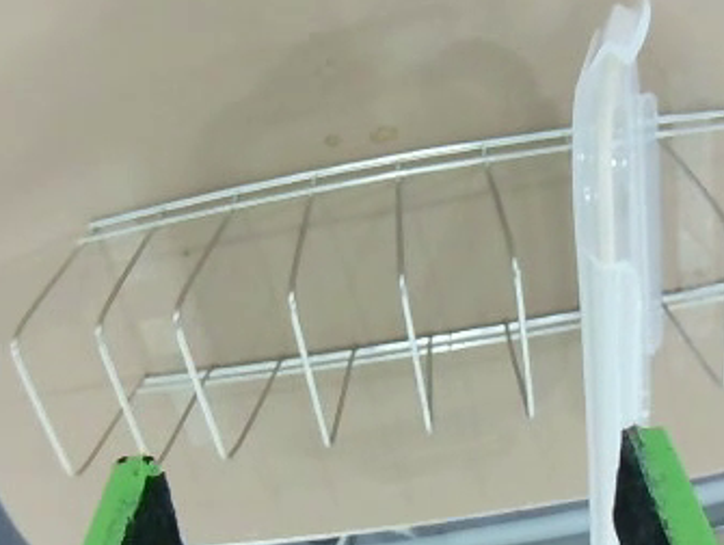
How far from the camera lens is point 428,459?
1.343 feet

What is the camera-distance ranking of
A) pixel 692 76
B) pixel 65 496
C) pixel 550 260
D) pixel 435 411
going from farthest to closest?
1. pixel 65 496
2. pixel 435 411
3. pixel 550 260
4. pixel 692 76

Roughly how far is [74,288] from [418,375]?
0.176m

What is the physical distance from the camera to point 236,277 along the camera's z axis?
14.59 inches

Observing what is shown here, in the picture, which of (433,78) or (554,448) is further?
(554,448)

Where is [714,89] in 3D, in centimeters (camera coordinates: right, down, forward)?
(15.4, -8.2, 31.7)

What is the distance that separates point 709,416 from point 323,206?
0.761 ft

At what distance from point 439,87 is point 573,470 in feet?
0.715

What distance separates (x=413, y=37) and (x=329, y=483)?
0.239 metres

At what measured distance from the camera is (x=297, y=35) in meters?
0.322

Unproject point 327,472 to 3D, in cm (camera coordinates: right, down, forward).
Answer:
(-1.9, 10.8, 41.7)

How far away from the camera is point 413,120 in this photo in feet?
1.095

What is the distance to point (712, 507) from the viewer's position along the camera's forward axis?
5.037ft

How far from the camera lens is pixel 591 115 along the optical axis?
7.32 inches

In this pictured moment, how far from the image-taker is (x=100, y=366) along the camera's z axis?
398 mm

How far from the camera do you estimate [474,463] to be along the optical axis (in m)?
0.408

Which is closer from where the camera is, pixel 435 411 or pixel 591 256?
pixel 591 256

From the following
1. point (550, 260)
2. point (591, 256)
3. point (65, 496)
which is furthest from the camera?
point (65, 496)

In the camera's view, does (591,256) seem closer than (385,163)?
Yes

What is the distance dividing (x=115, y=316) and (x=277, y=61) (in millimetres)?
153

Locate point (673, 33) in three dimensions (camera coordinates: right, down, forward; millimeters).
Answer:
(131, -103, 308)

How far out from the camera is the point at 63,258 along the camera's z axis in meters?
0.372

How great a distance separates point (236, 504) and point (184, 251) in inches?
6.11
